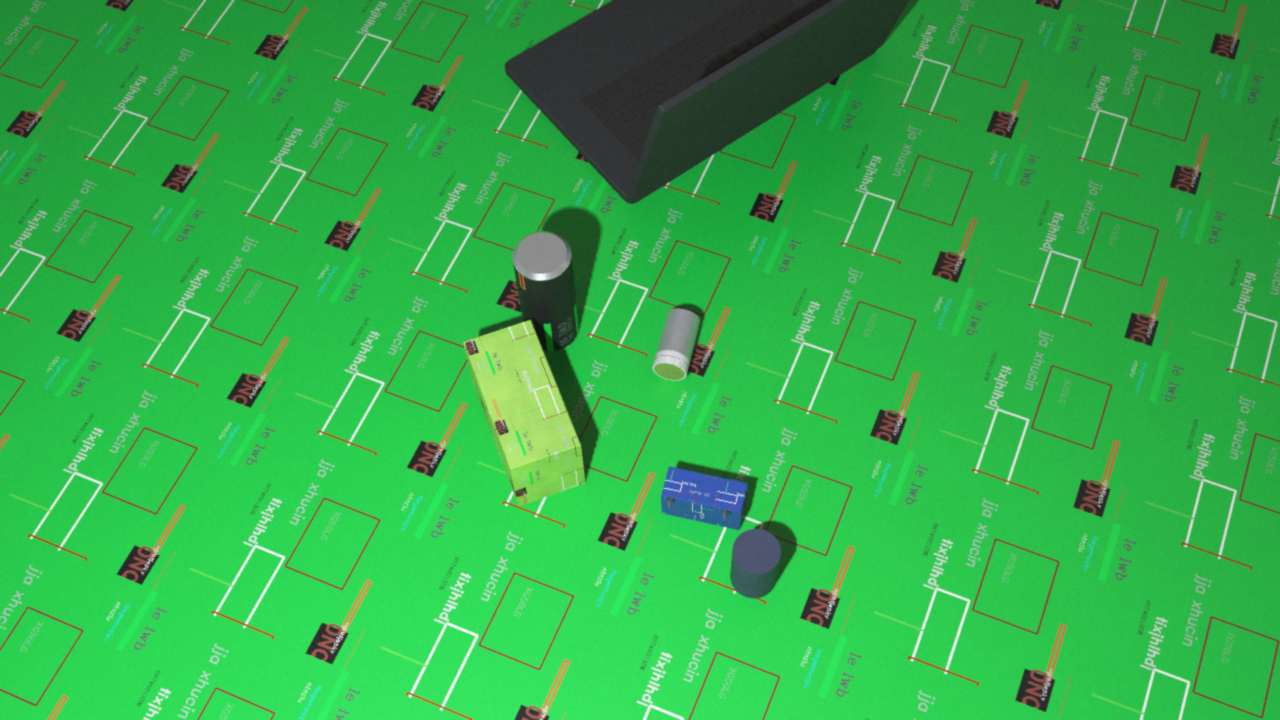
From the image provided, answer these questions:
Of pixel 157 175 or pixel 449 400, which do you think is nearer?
pixel 449 400

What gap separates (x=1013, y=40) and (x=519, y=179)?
1.839ft

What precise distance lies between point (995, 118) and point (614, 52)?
0.411 metres

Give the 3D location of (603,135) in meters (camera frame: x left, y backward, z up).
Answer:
(0.038, -1.560, 0.234)

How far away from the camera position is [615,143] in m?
1.555

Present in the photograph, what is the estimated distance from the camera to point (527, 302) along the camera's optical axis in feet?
4.507

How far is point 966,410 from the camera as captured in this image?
4.610 ft

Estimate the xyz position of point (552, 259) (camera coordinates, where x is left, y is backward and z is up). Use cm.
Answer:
(7.8, -133.8, 9.0)

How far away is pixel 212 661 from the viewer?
129.7 cm

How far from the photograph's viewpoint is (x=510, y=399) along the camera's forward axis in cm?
133.0

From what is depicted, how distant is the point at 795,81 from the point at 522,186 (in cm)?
29.8

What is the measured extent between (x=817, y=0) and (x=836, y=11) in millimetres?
264

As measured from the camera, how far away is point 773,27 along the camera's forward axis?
5.344 feet

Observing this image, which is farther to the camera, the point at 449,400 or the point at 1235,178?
the point at 1235,178

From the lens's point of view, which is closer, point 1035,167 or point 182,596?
point 182,596

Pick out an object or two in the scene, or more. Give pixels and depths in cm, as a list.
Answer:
- box (704, 498): 132.2 cm
- laptop (671, 51): 161.4 cm

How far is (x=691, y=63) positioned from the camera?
5.267 feet

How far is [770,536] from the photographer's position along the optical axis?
1283 millimetres
